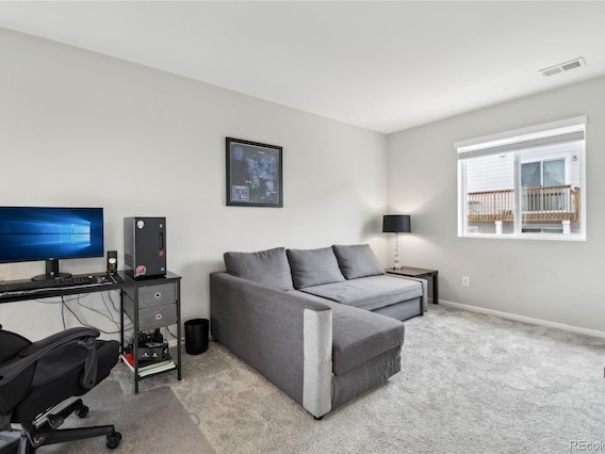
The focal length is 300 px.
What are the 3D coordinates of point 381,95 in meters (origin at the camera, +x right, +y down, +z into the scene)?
(0.87, -1.45, 3.37)

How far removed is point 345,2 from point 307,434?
2.58 meters

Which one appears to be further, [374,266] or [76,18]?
[374,266]

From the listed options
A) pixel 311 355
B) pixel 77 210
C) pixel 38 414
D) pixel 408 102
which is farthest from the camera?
pixel 408 102

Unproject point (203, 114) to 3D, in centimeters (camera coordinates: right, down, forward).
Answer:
(-97, -111, 299)

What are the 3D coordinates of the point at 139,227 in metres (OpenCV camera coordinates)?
(-1.18, 0.00, 2.17)

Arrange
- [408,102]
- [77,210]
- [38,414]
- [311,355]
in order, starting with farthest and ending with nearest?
[408,102] → [77,210] → [311,355] → [38,414]

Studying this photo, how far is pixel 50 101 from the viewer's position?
2.26 meters

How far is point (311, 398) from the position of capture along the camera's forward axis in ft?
5.81

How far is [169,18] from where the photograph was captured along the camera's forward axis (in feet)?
6.82

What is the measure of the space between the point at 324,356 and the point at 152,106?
2.52 m

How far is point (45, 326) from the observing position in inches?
87.9

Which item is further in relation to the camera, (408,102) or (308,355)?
(408,102)

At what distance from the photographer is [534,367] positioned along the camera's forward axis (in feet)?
8.02

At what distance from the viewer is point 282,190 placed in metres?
3.59

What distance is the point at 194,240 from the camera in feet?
9.60

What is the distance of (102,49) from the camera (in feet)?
7.94

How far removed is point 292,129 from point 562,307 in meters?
3.55

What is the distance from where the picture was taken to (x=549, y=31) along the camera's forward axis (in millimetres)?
2273

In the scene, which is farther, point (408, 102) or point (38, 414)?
point (408, 102)

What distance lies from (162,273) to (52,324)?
91cm

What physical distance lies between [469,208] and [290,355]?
334cm

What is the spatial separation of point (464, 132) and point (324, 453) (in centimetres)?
395
